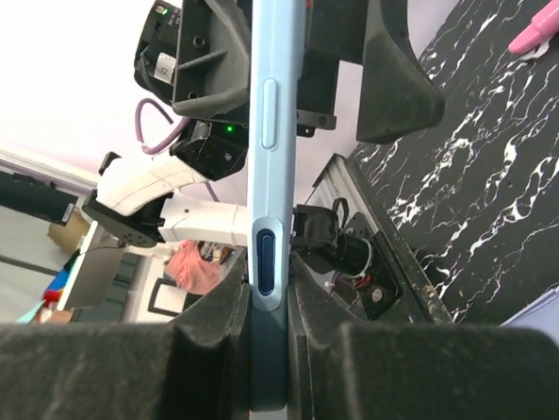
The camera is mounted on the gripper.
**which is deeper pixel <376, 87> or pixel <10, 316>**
Pixel <10, 316>.

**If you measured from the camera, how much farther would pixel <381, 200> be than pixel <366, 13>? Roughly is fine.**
39 cm.

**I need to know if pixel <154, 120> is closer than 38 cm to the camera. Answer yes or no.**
No.

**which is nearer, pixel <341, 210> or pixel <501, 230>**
Pixel <501, 230>.

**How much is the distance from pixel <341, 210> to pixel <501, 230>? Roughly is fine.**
35 cm.

